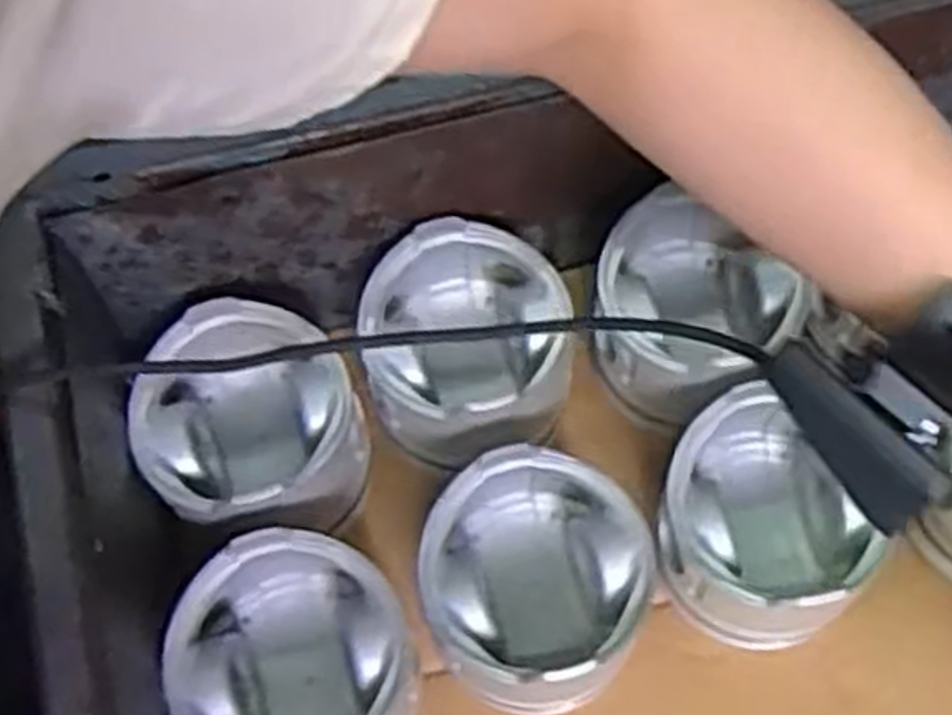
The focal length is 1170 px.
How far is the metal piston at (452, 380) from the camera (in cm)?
58.8
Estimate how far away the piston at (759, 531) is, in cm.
55.9
